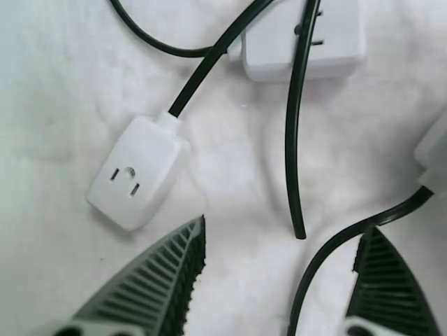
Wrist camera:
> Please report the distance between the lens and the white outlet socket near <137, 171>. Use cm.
13 centimetres
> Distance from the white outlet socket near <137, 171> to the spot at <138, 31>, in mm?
61 millimetres
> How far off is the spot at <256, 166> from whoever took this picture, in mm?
136 millimetres
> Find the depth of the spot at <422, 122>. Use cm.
12 centimetres
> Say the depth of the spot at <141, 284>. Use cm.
8 centimetres
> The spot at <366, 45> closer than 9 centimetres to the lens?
No
